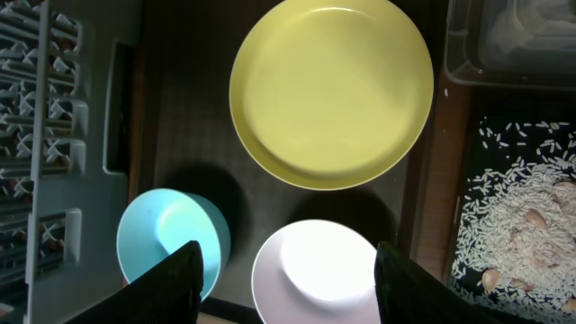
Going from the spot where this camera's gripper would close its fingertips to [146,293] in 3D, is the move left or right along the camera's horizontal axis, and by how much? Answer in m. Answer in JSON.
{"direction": "left", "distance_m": 0.033}

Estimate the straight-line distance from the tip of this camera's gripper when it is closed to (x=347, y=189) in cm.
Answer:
19.5

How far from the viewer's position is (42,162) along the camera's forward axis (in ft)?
0.86

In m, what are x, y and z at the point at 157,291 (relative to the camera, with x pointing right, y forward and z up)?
(-0.032, 0.074, -0.033)

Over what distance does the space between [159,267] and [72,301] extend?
313 mm

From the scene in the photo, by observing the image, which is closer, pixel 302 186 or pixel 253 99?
pixel 302 186

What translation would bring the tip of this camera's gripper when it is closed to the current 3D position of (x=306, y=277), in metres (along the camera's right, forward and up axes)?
(0.021, 0.194, -0.081)

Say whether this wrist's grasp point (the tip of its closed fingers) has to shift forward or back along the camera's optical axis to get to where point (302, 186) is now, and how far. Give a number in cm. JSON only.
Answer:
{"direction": "forward", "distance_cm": 17.9}

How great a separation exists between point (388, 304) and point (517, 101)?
0.24 m

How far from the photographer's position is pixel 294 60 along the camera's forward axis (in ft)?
0.95

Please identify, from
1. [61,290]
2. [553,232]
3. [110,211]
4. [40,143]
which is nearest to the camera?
[553,232]

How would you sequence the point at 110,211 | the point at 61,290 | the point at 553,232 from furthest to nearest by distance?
the point at 110,211 > the point at 61,290 > the point at 553,232

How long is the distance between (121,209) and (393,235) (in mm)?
305

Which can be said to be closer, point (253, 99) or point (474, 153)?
point (474, 153)

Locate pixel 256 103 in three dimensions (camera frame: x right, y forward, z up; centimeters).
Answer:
(-3.0, 30.0, 5.8)

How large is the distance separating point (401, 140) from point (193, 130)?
0.21 meters

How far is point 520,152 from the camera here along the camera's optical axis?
24.2cm

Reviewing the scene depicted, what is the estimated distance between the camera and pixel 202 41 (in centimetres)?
31.8

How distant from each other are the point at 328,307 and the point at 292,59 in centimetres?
24.6

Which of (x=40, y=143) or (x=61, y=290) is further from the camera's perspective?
(x=61, y=290)

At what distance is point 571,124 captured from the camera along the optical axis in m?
0.23

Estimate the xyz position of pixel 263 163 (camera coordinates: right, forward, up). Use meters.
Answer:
(-0.021, 0.285, -0.003)

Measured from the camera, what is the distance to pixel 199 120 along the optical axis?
32.1cm

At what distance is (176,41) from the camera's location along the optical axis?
0.33m

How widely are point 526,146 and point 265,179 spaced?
23.1 centimetres

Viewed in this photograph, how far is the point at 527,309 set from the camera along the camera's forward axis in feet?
0.80

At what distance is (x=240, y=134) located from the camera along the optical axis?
0.947 ft
